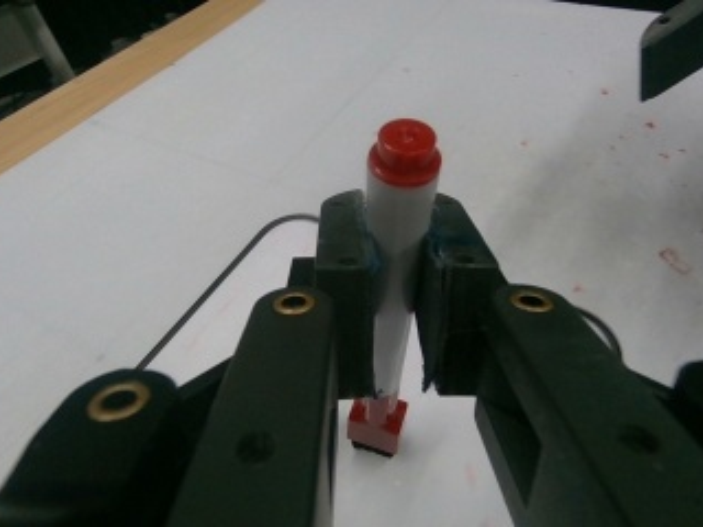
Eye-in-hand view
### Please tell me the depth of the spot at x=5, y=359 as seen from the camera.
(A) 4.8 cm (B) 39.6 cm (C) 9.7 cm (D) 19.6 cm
(D)

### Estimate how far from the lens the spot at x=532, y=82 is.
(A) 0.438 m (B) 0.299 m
(B)

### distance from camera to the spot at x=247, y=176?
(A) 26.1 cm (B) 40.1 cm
(A)

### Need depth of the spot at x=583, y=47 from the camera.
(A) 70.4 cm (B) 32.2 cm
(B)

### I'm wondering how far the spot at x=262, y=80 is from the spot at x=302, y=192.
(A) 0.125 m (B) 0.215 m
(A)

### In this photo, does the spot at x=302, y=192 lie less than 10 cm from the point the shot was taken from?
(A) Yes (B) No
(B)

